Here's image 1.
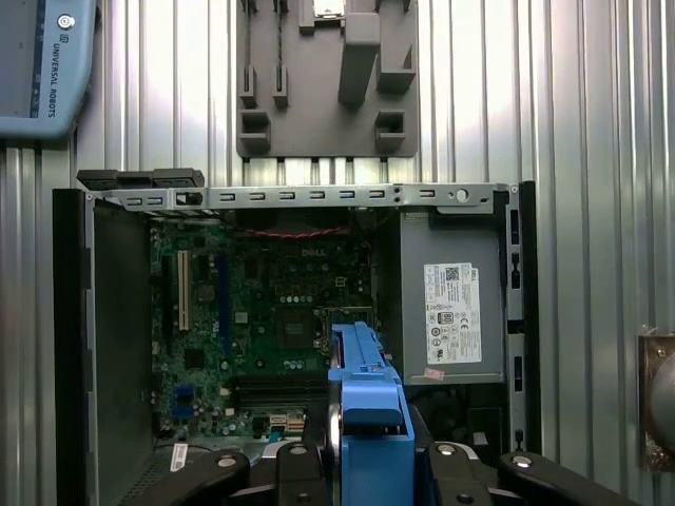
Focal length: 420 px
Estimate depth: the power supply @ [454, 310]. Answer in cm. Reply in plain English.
The camera is 32.5 cm from the power supply @ [454, 310].
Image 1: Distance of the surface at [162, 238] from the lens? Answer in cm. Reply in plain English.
Estimated at 45.9 cm.
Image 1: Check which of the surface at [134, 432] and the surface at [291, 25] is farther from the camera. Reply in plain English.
I think the surface at [291, 25].
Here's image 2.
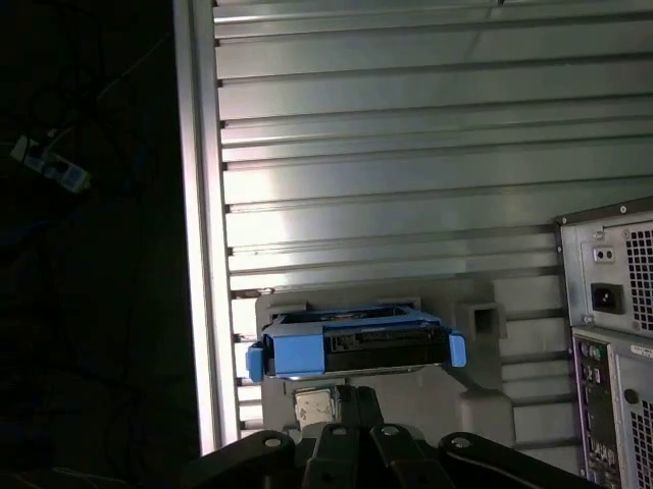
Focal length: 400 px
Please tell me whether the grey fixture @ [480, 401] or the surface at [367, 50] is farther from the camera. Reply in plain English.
The surface at [367, 50], it's more distant.
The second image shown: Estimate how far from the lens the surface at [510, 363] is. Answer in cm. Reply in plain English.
Depth: 37.3 cm.
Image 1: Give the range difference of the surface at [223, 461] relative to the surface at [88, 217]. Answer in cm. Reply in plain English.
My estimate is -20.7 cm.
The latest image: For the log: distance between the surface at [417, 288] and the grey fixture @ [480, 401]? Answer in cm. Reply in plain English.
Looks like 15.2 cm.
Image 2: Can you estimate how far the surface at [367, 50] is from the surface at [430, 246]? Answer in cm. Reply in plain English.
About 19.5 cm.
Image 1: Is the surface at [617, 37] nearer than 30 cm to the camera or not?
No.
